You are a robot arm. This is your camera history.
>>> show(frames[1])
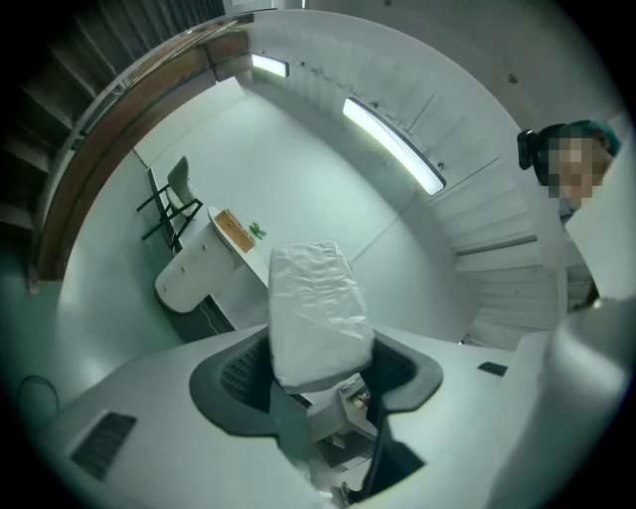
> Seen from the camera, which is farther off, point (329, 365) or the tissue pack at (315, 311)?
The tissue pack at (315, 311)
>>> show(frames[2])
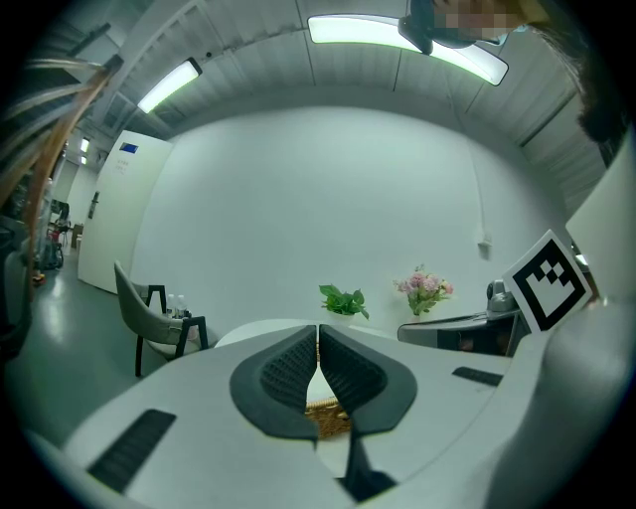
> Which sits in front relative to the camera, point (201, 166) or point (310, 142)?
Point (310, 142)
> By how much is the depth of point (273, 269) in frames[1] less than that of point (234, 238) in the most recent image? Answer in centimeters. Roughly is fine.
77 cm
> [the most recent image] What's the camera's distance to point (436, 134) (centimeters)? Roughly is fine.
76 cm
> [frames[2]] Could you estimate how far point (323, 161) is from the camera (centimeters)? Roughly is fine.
86 cm
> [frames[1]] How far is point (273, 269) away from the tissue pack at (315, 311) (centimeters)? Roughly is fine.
4 cm
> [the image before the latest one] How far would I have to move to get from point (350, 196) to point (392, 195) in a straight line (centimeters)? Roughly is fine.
55 cm
